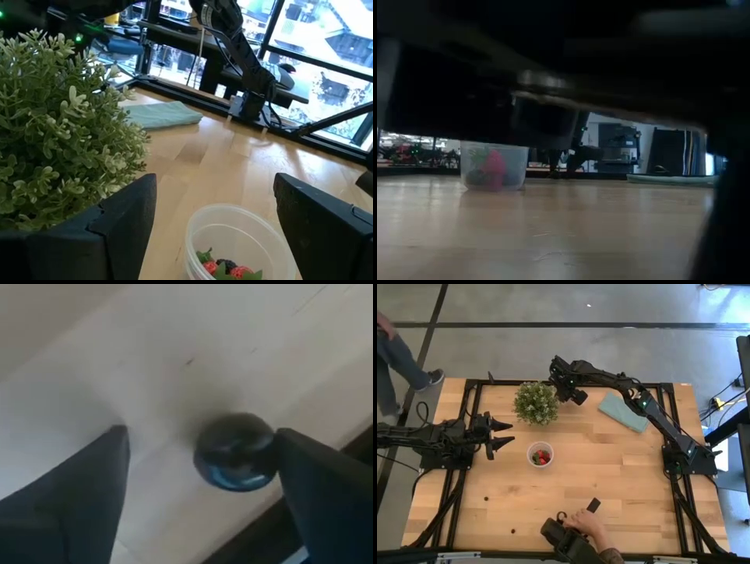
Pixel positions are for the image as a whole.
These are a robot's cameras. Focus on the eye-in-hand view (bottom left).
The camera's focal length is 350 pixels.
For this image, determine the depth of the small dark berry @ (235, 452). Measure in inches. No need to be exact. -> 4
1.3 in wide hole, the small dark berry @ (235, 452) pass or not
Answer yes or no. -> yes
